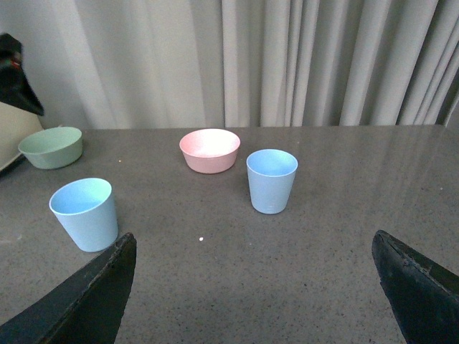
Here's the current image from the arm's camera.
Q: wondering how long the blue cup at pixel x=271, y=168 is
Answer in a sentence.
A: Physically, the blue cup at pixel x=271, y=168 is about 104 mm in length.
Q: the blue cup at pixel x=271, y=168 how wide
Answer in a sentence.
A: The physical width of the blue cup at pixel x=271, y=168 comes out to 65 mm.
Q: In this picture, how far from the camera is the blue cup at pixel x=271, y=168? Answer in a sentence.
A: The depth of the blue cup at pixel x=271, y=168 is 472 mm.
